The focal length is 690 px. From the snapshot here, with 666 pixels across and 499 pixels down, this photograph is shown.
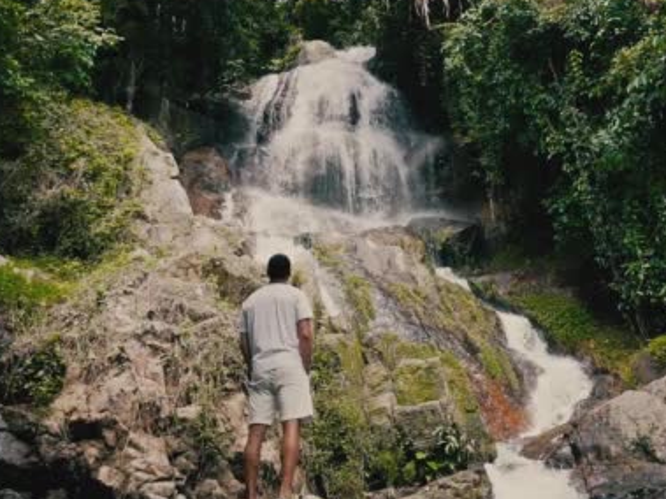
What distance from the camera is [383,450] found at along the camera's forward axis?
7879mm

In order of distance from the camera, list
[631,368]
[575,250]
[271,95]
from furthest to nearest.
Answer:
1. [271,95]
2. [575,250]
3. [631,368]

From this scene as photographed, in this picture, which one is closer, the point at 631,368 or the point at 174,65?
the point at 631,368

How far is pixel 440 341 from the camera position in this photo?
11197 millimetres

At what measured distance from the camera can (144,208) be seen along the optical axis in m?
10.8

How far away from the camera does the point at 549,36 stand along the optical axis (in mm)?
13545

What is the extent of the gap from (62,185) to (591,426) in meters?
8.08

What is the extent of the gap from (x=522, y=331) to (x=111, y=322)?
8.67 meters

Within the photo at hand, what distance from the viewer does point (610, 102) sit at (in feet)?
42.2

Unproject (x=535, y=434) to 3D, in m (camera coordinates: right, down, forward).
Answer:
(3.04, 2.78, 10.28)

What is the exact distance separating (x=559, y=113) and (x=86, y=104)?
29.2 feet

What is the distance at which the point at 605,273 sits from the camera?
1387 cm

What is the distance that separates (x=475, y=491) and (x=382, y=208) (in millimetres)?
11408

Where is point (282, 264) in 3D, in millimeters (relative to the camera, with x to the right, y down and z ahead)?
(-397, 117, 5490)

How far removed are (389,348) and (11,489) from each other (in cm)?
514

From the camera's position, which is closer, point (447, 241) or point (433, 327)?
point (433, 327)

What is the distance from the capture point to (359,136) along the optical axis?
19.9 m

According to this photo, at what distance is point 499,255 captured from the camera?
53.8 feet

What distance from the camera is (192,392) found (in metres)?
6.93

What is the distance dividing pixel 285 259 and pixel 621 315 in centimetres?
977

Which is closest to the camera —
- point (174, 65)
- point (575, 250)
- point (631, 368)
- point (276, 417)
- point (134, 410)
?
point (276, 417)

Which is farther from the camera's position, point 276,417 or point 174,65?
point 174,65

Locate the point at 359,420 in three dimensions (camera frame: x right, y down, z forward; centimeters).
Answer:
(30, 192, 779)
